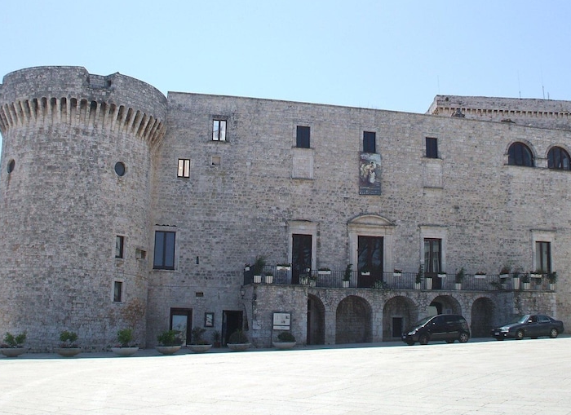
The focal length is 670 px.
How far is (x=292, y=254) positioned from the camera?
97.9 ft

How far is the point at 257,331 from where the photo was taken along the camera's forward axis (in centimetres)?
2661

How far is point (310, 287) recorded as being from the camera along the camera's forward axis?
27977mm

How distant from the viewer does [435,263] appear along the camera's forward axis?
103ft

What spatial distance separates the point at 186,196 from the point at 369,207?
331 inches

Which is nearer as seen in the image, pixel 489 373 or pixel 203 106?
pixel 489 373

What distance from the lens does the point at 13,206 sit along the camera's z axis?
2586 centimetres

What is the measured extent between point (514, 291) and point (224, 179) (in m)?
13.8

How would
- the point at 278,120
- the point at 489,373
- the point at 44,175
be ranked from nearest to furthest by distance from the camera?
the point at 489,373 → the point at 44,175 → the point at 278,120

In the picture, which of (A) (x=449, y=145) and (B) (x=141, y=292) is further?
(A) (x=449, y=145)

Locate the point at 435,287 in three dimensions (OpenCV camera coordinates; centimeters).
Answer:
(693, 368, 3091)

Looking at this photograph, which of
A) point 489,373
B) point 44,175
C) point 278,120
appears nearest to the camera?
point 489,373

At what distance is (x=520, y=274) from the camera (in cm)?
3187

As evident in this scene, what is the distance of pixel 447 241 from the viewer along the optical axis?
31634mm

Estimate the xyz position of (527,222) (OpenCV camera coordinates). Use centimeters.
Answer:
(1191, 76, 3297)

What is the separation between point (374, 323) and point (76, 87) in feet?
51.0

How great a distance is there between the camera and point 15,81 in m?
26.7

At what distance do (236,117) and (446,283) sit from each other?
1227cm

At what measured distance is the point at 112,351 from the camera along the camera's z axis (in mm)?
24014

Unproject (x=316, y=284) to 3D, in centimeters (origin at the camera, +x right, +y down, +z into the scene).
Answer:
(137, 334, 2929)

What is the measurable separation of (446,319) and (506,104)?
17313 mm

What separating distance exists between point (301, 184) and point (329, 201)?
60.1 inches
